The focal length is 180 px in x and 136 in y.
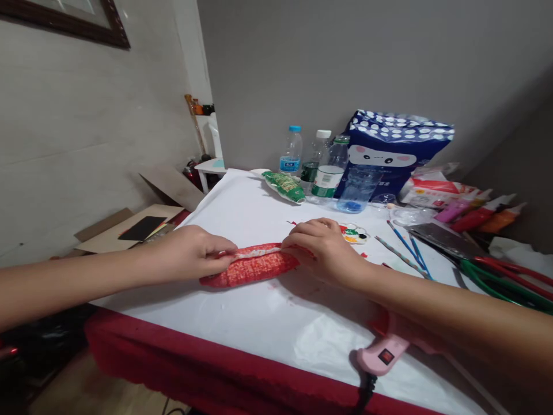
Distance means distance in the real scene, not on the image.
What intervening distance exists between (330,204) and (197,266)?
42.6cm

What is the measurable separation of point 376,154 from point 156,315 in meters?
0.584

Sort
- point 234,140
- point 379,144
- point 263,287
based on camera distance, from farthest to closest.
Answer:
1. point 234,140
2. point 379,144
3. point 263,287

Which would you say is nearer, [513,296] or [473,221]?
[513,296]

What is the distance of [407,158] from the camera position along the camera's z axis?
0.439m

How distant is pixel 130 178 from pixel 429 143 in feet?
6.057

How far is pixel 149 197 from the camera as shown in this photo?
5.017 ft

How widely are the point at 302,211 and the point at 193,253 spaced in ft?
1.142

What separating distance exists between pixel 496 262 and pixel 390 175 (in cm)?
30.5

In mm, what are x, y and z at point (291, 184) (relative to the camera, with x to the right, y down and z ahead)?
(39, -82, 500)

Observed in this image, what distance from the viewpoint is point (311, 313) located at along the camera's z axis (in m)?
0.252

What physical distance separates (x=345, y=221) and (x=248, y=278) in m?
0.300

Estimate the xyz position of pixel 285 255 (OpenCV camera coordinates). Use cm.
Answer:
(1.3, 9.8, 27.8)

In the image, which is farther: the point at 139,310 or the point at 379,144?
the point at 379,144

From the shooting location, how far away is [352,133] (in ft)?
1.392

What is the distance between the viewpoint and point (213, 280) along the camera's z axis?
24.1cm

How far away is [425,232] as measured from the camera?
438 millimetres

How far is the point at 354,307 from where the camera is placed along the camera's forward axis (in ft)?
0.852

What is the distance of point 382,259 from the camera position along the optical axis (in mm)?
353

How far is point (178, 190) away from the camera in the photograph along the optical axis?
68.26 inches

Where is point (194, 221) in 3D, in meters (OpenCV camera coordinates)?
(-0.203, 0.046, 0.432)

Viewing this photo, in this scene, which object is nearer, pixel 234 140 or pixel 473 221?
pixel 473 221

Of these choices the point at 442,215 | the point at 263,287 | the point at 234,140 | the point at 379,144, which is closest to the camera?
the point at 263,287
